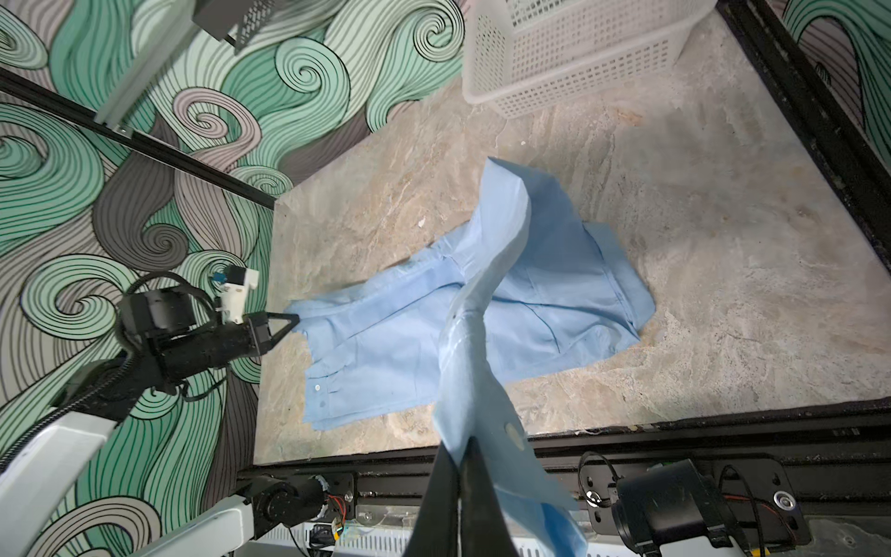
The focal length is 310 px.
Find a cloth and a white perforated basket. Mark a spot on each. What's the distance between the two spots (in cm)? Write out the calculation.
Cloth: at (571, 306), depth ~ 45.8 cm
White perforated basket: at (545, 51), depth ~ 59.5 cm
Offset in the image plane ~ 44.1 cm
Depth offset = 59.5 - 45.8 = 13.7 cm
Distance = sqrt(offset in the image plane**2 + depth offset**2) = sqrt(44.1**2 + 13.7**2) = 46.2 cm
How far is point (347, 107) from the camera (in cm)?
78.8
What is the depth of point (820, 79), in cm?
38.4
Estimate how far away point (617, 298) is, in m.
0.437
